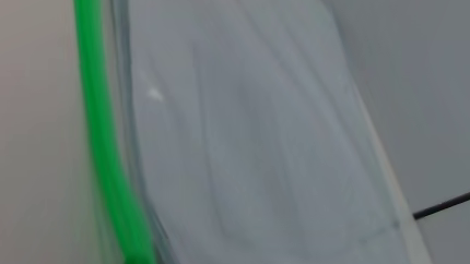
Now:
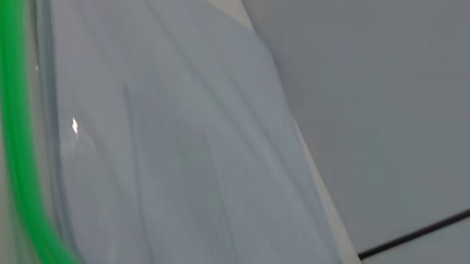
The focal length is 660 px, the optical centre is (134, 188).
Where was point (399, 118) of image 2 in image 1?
[461, 80]
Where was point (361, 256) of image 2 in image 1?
[416, 216]
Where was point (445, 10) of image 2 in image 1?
out of view
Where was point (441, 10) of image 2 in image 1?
out of view
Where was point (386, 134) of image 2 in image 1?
[447, 96]
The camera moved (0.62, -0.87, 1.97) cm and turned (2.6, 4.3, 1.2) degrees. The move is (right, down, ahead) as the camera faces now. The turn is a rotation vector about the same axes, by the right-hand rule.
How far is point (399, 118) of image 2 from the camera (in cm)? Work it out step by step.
Same point in image 1: (461, 80)
Lens distortion: small
With the camera's turn undone = (461, 80) rotated by (-2.6, -4.3, -1.2) degrees = (398, 108)
Disparity in y = 108 - 118 = -10 px
Pixels from centre = 108 - 188 = -80 px
Depth = (focal length × move down - pixels from centre × move ahead) / disparity = (660 × (-0.87) - (-80) × 1.97) / (-10) = (-574.2 - (-157.6)) / (-10) = -416.6 / (-10) = 41.7 cm
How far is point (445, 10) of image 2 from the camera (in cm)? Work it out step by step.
Same point in image 1: out of view, so can't triangulate
Estimated depth ≈ 39.8 cm
